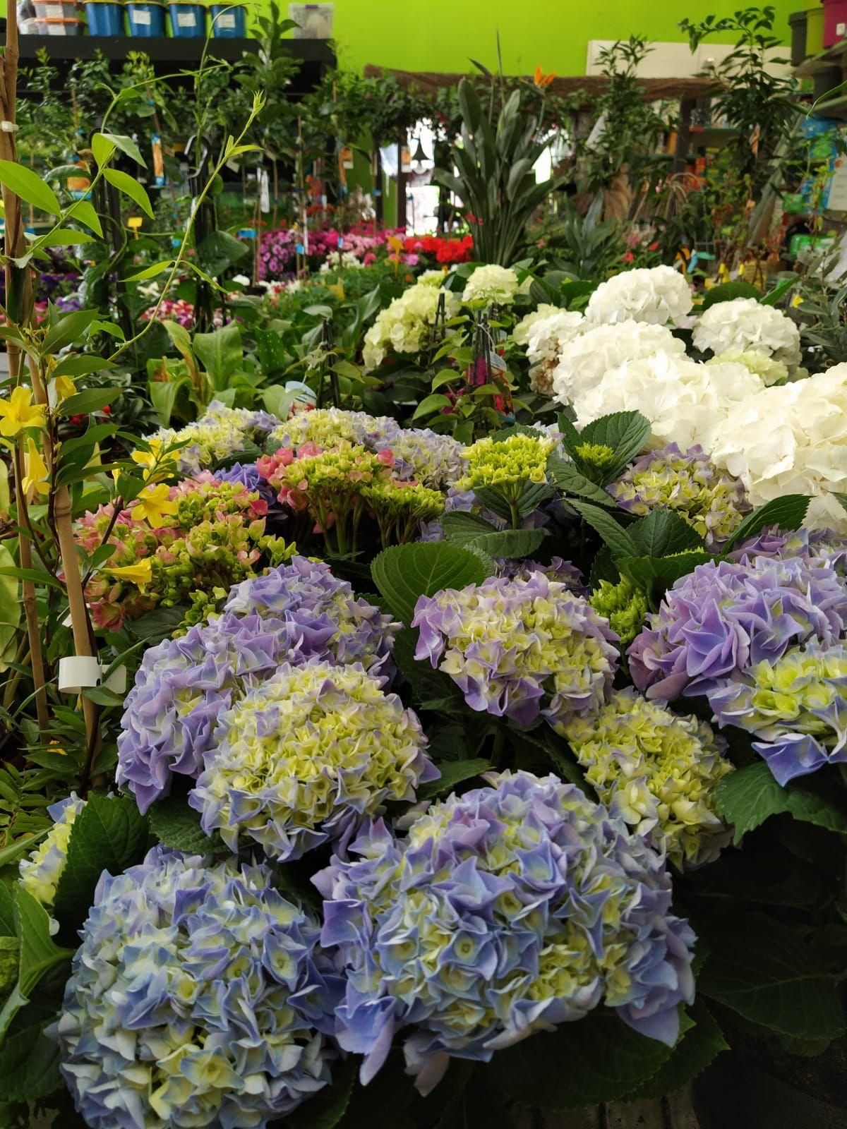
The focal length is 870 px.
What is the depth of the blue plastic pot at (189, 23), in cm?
555.1
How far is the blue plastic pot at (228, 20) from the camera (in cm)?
557.4
